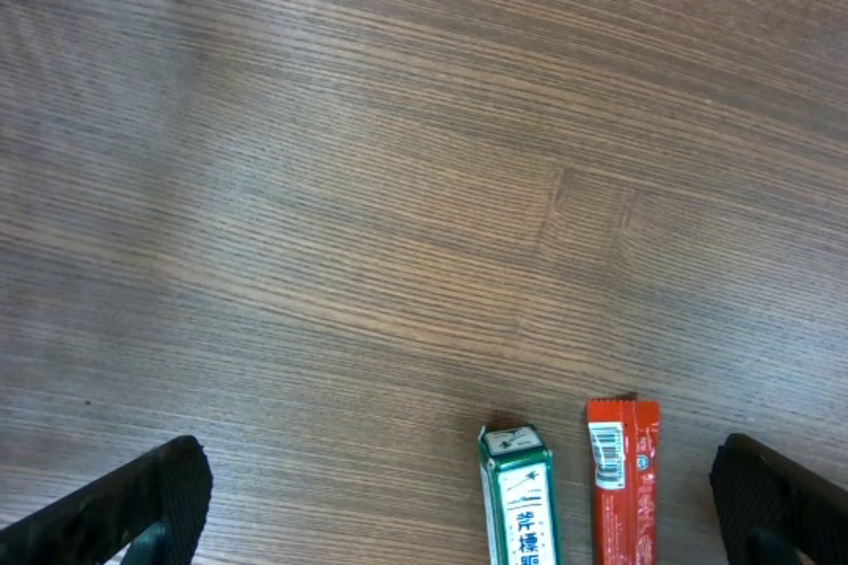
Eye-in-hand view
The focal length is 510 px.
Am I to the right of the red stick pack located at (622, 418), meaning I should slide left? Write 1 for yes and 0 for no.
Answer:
0
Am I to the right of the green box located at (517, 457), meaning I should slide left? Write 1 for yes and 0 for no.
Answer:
0
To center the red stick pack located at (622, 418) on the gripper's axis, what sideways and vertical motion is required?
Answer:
Move the gripper 77 mm right and 95 mm down.
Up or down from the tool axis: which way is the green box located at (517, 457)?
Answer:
In the gripper frame, the vertical direction toward the green box located at (517, 457) is down.
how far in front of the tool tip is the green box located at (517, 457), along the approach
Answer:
96 mm from the fingertips.
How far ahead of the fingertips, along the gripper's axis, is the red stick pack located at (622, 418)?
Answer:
It's 123 mm.
